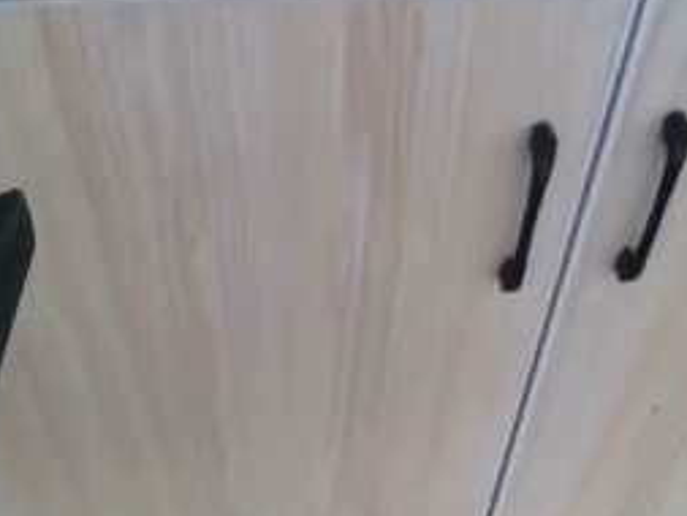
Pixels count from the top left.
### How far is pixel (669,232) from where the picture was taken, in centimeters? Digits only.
62.3

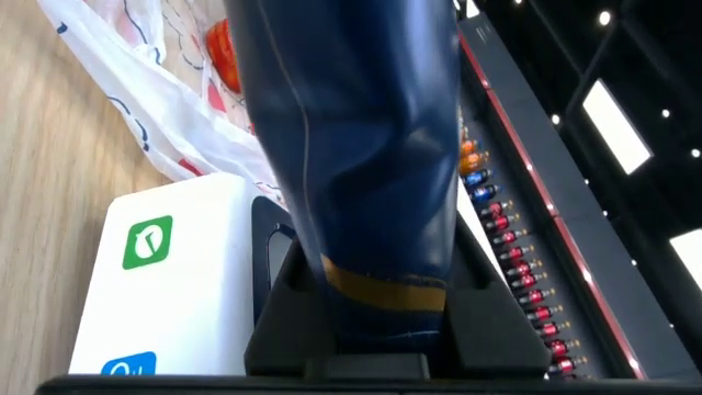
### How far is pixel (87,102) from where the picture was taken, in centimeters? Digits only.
16.3

